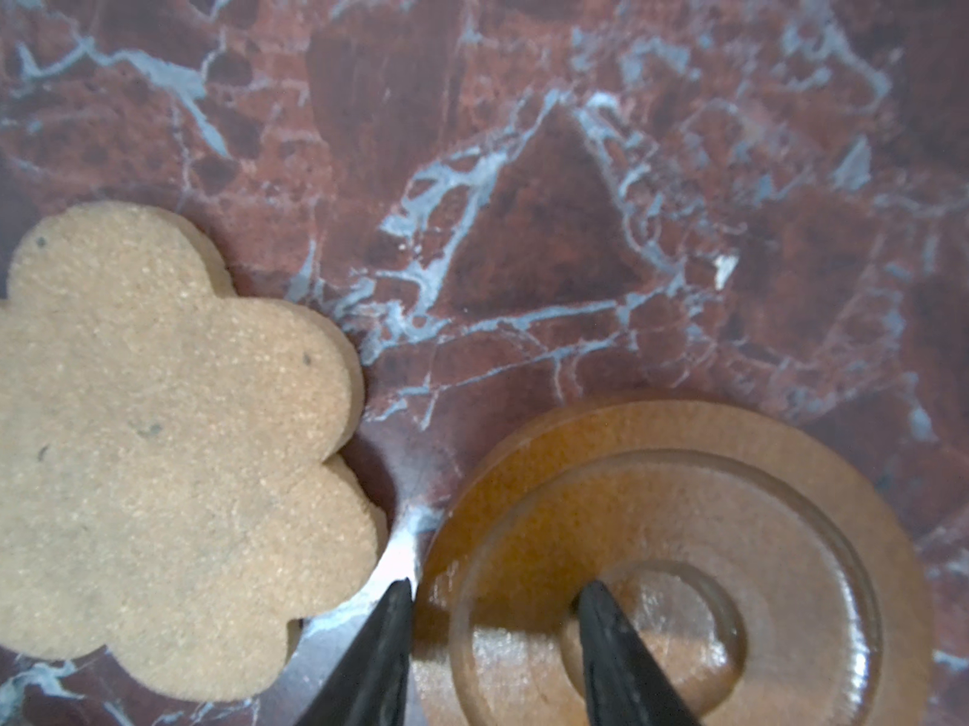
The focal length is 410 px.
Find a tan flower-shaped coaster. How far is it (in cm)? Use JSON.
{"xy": [152, 515], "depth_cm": 10.1}
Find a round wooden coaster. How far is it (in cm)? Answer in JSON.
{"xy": [750, 550], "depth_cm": 8.4}
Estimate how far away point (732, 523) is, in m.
0.083
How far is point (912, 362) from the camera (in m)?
0.085
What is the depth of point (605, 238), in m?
0.086
